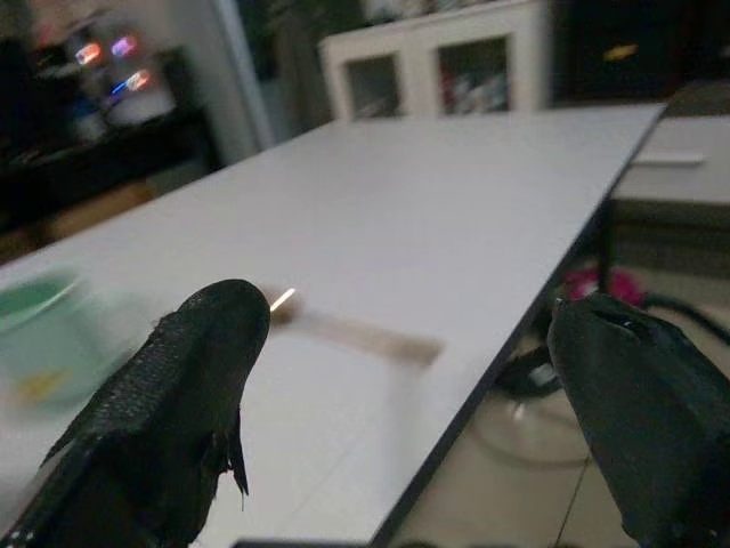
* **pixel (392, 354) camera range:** 31.9 cm
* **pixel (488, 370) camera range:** 29.4 cm
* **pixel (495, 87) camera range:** 117.1 cm
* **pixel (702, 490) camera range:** 6.0 cm
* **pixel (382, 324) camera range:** 35.0 cm
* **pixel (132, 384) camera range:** 6.2 cm
